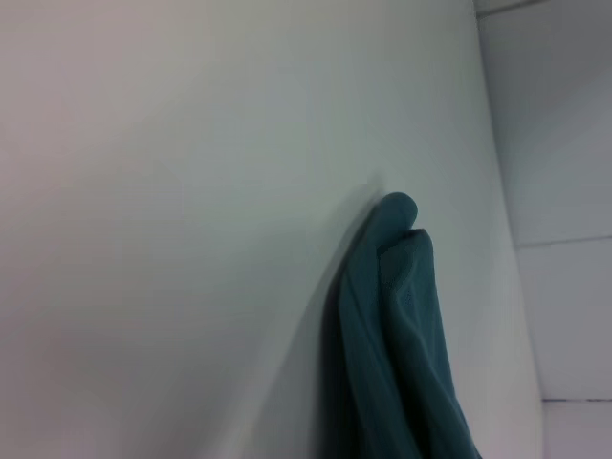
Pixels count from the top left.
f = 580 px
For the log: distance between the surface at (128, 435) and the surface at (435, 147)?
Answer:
415 mm
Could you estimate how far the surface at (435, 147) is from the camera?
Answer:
499 mm
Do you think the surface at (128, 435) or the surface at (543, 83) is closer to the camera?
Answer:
The surface at (128, 435)
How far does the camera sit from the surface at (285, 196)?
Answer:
223 mm
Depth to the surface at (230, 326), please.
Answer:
178 mm
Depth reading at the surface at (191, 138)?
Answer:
169 mm
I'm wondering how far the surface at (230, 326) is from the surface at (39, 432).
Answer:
72 mm
